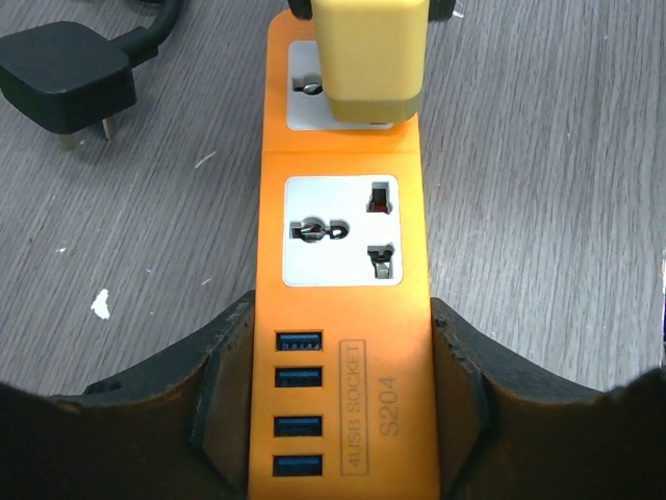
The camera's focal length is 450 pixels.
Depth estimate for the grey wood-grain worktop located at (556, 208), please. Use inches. 6.4 inches
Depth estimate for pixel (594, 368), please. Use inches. 5.7 inches
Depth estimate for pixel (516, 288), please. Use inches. 6.1 inches
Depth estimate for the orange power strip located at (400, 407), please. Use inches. 4.5 inches
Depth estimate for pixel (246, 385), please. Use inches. 4.6 inches
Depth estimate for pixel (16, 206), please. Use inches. 6.8 inches
